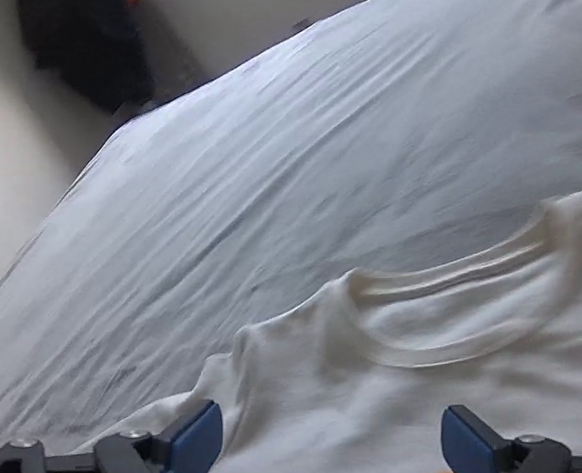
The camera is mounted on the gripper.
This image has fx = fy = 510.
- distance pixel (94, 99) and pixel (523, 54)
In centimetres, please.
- Somewhere around 206.6 cm.
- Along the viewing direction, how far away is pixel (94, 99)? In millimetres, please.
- Close to 2127 mm.
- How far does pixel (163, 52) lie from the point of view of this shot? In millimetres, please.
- The depth is 2319 mm.
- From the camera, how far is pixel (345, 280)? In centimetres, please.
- 31.3 cm or so.
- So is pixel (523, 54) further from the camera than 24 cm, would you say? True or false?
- true
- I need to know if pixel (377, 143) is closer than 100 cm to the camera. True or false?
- true
